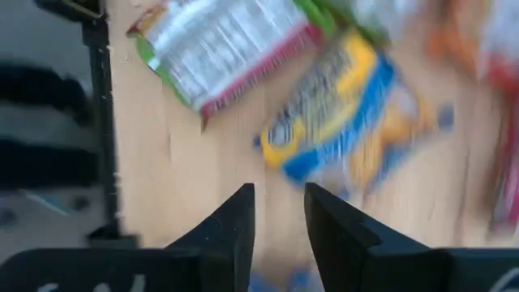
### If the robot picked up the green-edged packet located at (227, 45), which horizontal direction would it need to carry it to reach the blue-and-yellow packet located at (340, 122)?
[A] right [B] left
[A] right

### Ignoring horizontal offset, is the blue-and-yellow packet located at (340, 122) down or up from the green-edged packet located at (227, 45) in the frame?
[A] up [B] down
[B] down

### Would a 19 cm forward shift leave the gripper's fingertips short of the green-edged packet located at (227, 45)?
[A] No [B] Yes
[A] No

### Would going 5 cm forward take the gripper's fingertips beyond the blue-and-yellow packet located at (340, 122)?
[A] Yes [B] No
[B] No

